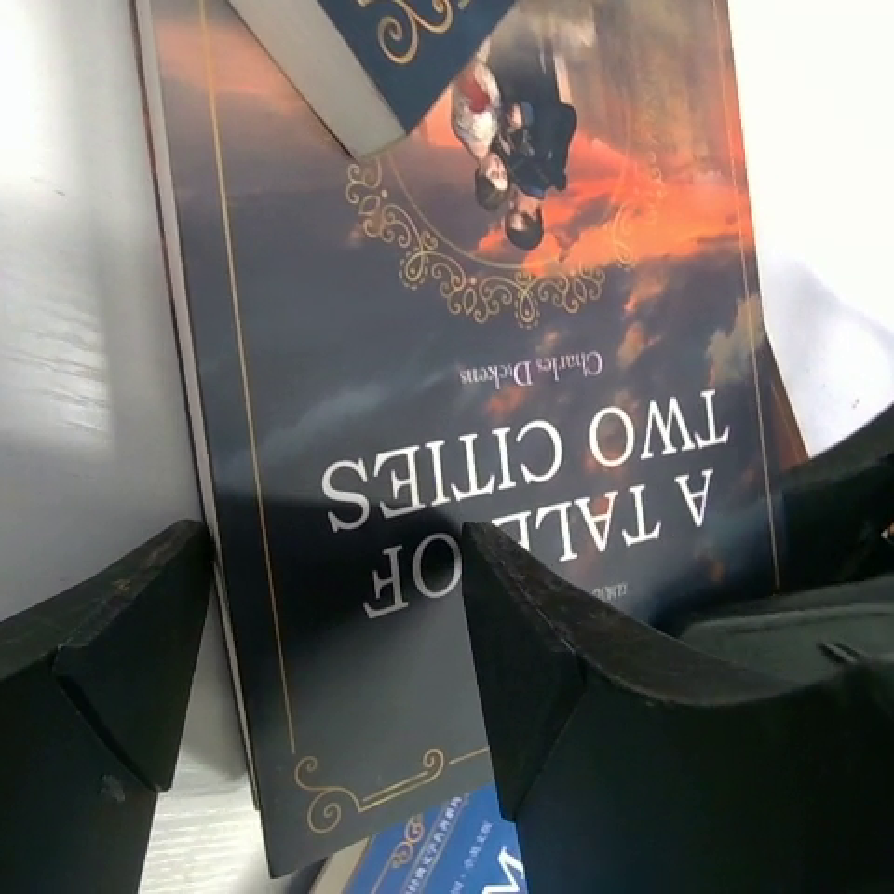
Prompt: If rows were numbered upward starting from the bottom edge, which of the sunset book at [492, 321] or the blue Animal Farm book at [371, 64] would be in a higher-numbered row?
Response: the blue Animal Farm book

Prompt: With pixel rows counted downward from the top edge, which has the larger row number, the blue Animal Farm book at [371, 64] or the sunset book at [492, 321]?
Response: the sunset book

